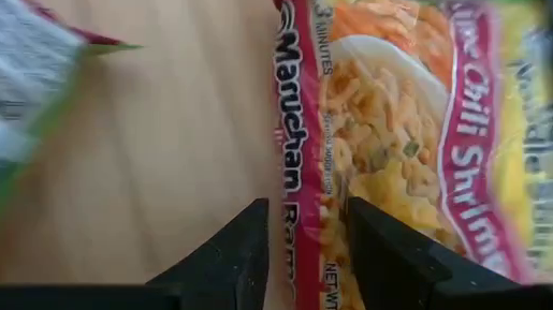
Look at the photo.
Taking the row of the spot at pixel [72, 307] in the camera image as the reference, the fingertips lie above it.
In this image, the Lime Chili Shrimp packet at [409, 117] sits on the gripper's right.
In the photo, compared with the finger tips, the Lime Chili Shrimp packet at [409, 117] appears higher.
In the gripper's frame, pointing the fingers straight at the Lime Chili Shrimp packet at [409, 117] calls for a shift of 3.3 cm to the right and 2.6 cm up.
